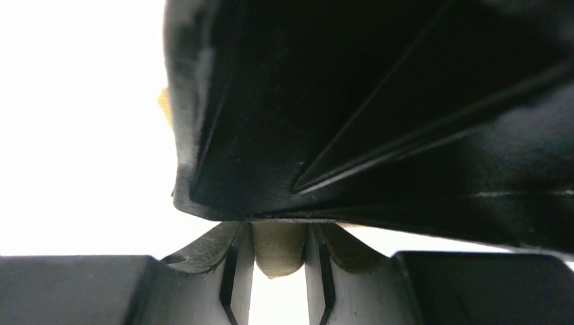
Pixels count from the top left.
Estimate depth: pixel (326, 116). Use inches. around 1.8 inches
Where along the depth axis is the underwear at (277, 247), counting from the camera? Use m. around 0.119 metres
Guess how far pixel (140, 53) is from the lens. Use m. around 0.112 metres
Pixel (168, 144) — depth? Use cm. around 13.4 centimetres
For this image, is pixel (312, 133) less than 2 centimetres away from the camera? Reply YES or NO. NO
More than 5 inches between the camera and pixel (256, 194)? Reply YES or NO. NO
